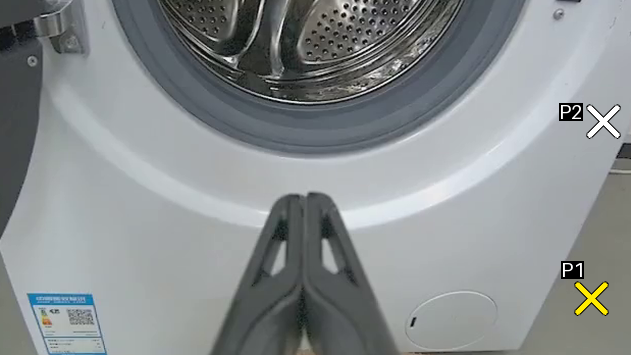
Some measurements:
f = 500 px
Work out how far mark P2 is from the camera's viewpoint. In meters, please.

roughly 0.457 meters

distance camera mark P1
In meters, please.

roughly 0.781 meters

